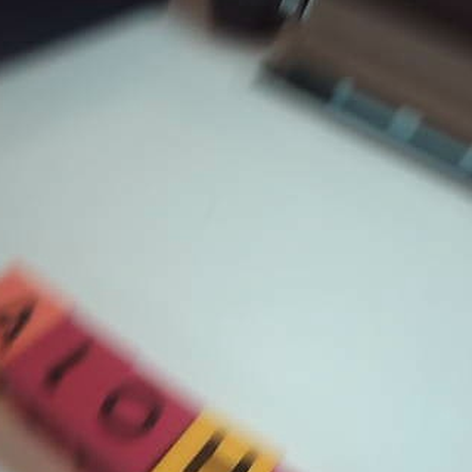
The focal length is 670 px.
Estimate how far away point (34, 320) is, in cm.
37.6
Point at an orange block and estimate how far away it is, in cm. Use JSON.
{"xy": [2, 317], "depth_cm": 37.5}
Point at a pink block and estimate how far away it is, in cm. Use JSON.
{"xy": [74, 384], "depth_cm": 35.3}
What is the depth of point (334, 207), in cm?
54.2
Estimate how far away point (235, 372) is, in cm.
43.2
